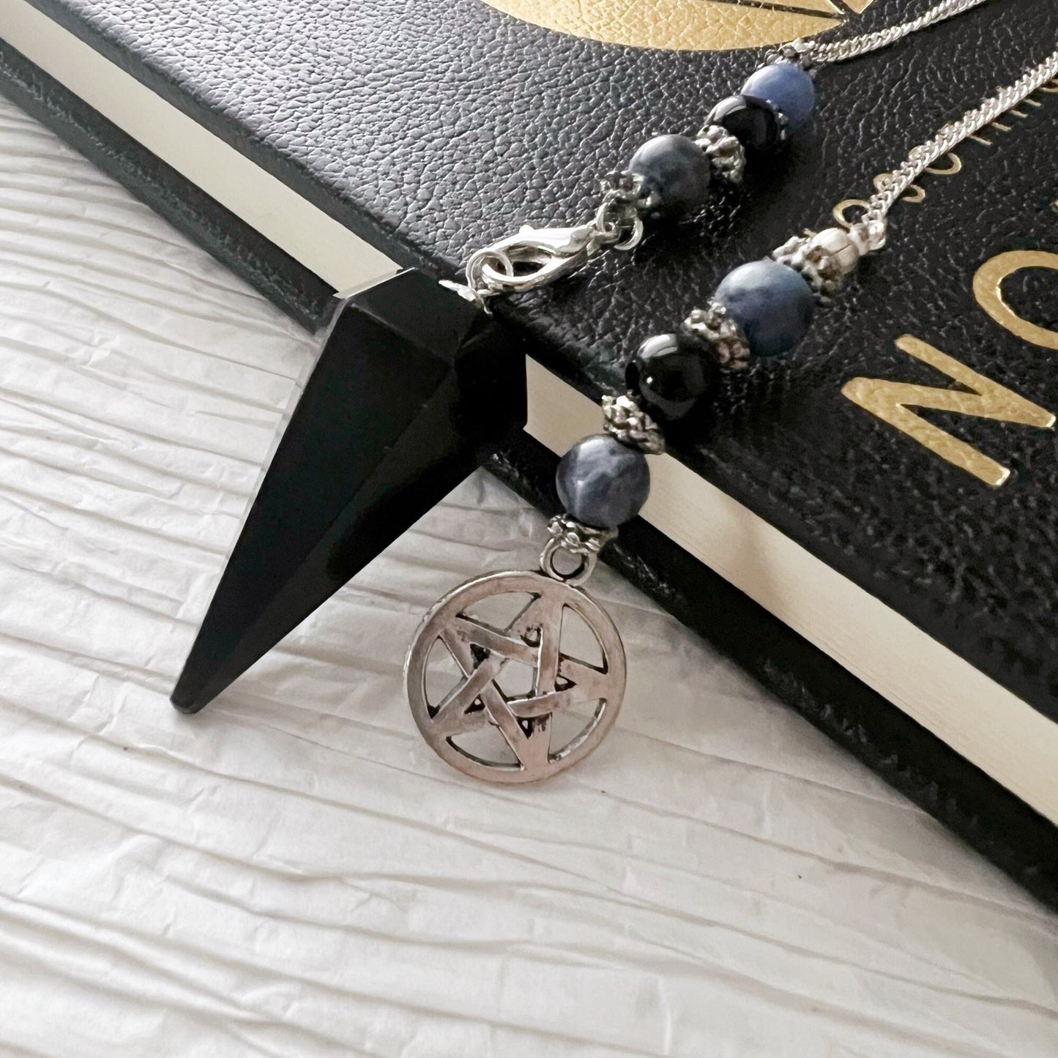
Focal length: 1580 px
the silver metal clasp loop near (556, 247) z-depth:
13.5 cm.
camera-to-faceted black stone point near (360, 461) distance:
12.9 cm.
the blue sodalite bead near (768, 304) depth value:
12.8 cm.
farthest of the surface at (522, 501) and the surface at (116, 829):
The surface at (522, 501).
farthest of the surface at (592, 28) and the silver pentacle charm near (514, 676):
The surface at (592, 28).
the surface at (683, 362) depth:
12.6 cm.
